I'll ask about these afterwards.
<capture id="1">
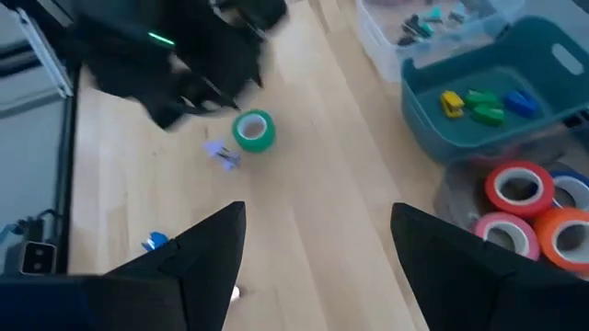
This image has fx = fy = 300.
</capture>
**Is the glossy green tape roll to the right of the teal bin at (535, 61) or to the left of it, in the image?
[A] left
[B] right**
A

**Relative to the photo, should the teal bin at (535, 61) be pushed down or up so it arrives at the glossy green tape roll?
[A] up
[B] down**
B

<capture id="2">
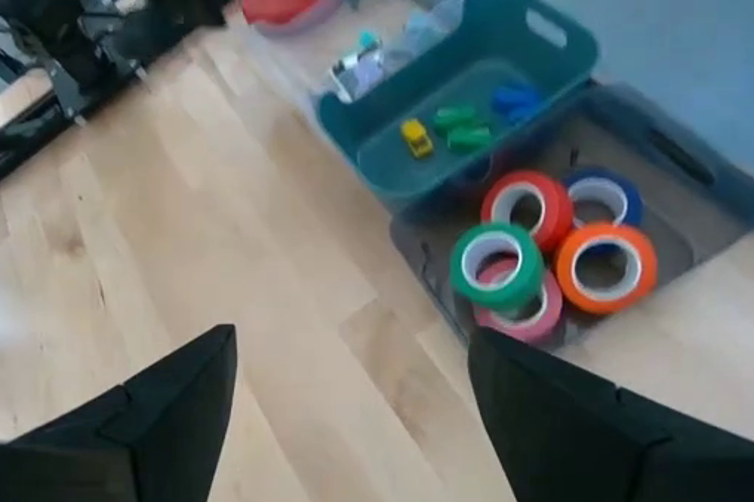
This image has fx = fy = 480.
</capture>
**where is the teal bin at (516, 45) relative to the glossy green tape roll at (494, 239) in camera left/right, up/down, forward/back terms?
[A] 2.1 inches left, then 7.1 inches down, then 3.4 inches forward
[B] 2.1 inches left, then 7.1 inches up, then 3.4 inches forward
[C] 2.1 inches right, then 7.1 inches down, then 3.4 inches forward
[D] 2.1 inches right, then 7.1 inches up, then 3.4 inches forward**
D

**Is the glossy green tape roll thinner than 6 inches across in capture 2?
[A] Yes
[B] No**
A

